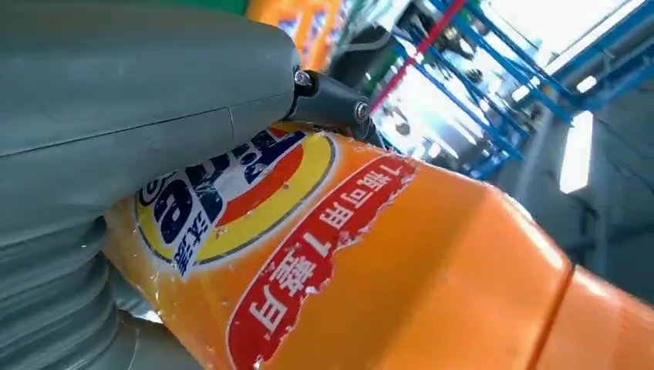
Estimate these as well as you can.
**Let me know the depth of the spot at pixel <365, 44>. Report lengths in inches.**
Roughly 36.0 inches.

